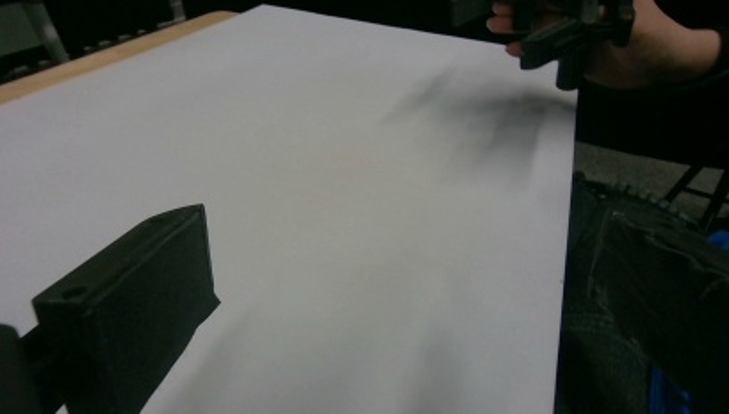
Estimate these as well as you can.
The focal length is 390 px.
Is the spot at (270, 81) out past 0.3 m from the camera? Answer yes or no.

yes

